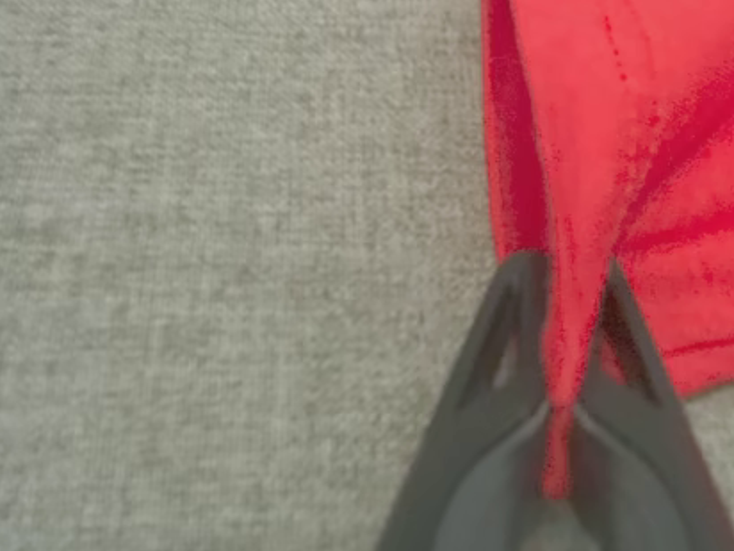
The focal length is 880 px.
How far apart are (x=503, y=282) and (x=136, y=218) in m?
0.046

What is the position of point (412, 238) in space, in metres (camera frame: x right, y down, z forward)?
(0.006, -0.005, 0.108)

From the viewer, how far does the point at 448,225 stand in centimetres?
10.9

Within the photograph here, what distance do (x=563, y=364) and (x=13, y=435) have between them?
58mm

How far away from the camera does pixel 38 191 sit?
0.113 meters

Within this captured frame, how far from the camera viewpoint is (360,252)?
107 millimetres

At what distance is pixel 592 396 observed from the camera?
0.263ft

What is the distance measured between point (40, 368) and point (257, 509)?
0.029 m

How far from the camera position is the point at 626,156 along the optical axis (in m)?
0.103

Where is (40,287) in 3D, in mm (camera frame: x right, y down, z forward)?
(-36, 1, 107)

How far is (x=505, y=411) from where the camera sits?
0.258ft

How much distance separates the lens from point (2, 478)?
0.097m

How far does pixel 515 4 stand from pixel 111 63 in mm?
56

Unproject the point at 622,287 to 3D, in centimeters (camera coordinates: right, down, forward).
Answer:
(2.8, 0.1, 9.2)

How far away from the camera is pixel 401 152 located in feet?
0.374

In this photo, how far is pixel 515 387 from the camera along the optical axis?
0.268 feet
